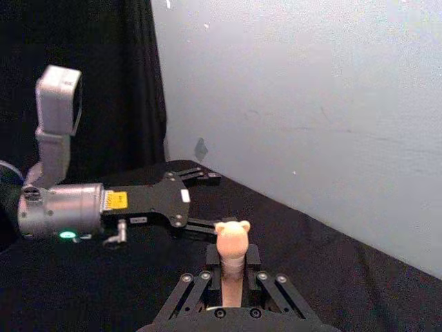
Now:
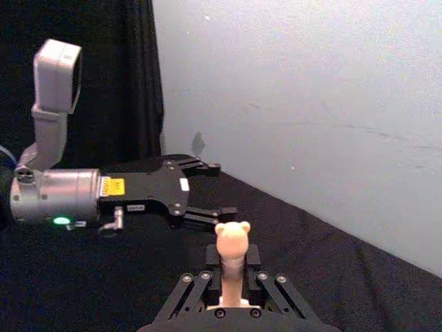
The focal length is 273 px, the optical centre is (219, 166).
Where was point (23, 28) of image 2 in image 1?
[28, 42]
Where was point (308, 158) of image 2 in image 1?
[308, 163]
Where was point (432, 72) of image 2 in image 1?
[427, 78]
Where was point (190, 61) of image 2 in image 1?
[191, 69]
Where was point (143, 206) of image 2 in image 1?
[145, 218]
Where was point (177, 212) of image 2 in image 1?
[178, 224]
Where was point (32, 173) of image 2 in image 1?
[38, 191]
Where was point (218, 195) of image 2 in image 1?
[221, 201]
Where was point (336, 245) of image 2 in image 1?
[338, 249]
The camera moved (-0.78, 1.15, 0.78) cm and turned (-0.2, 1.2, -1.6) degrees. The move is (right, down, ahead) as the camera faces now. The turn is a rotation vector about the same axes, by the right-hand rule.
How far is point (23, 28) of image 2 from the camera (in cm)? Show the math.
Match in image 1: (28, 42)
Lens distortion: small
Without the rotation = (28, 42) rotated by (0.2, -1.2, 1.6) degrees = (23, 34)
Shift in y = 34 − 28 = 6 px, too small to triangulate
Depth ≈ 70.3 cm
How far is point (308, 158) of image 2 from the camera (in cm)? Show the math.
Match in image 1: (308, 163)
Lens distortion: small
Without the rotation = (308, 163) rotated by (0.2, -1.2, 1.6) degrees = (302, 164)
Shift in x = 302 − 308 = -6 px, too small to triangulate
Depth ≈ 50.8 cm
